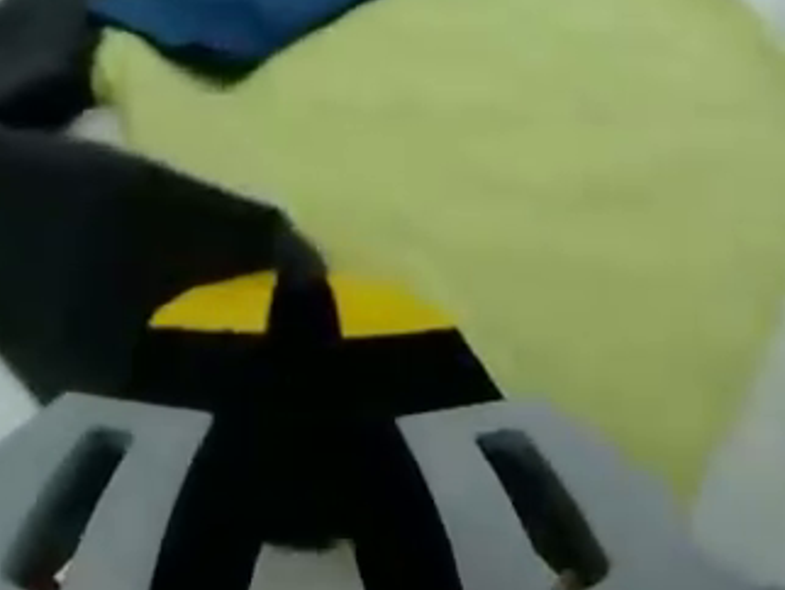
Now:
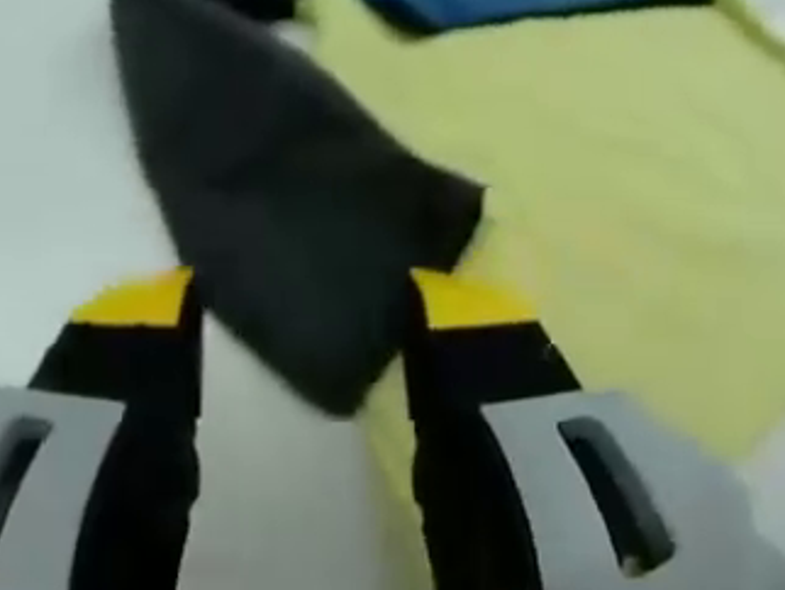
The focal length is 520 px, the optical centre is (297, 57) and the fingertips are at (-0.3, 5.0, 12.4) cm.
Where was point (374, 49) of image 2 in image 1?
[192, 109]
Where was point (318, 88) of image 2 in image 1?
[137, 185]
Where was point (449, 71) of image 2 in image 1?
[282, 102]
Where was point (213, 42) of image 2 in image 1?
[6, 173]
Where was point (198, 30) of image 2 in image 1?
out of view
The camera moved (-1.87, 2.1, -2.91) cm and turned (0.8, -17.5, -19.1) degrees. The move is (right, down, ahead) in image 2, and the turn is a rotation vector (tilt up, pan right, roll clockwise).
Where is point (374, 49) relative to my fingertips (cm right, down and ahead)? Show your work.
Match in image 1: (192, 109)
Lens distortion: small
With the camera's turn undone = (192, 109) rotated by (-0.8, 17.5, 19.1) degrees = (337, 105)
Parallax in y = 105 − 49 = 56 px
Pixels from centre = 105 − 57 = 48 px
Depth = (focal length × move down − pixels from centre × move ahead) ÷ parallax = (520 × 2.1 − 48 × (-2.91)) ÷ 56 = (1092 − (-139.68)) ÷ 56 = 1231.68 ÷ 56 = 22.0 cm
Right of the camera = (x − centre x) × depth ÷ focal length = (374 − 297) × 22.0 ÷ 520 = 3.3 cm
Down from the camera = (y − centre y) × depth ÷ focal length = (49 − 57) × 22.0 ÷ 520 = -0.3 cm
From the fingertips = (right, down, depth) − fingertips = (3.3, -0.3, 22.0) − (-0.3, 5.0, 12.4) = (3.6, -5.3, 9.6) cm
If I closed now, would that point be between the fingertips? no
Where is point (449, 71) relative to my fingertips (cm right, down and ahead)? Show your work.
Match in image 1: (282, 102)
Lens distortion: small
With the camera's turn undone = (282, 102) rotated by (-0.8, 17.5, 19.1) degrees = (426, 130)
Parallax in y = 130 − 71 = 59 px
Pixels from centre = 130 − 57 = 73 px
Depth = (focal length × move down − pixels from centre × move ahead) ÷ parallax = (520 × 2.1 − 73 × (-2.91)) ÷ 59 = (1092 − (-212.43)) ÷ 59 = 1304.43 ÷ 59 = 22.1 cm
Right of the camera ≈ 6.6 cm
Down from the camera ≈ 0.6 cm
From the fingertips = (right, down, depth) − fingertips = (6.6, 0.6, 22.1) − (-0.3, 5.0, 12.4) = (6.9, -4.4, 9.7) cm
If I closed now, would that point be between the fingertips? no
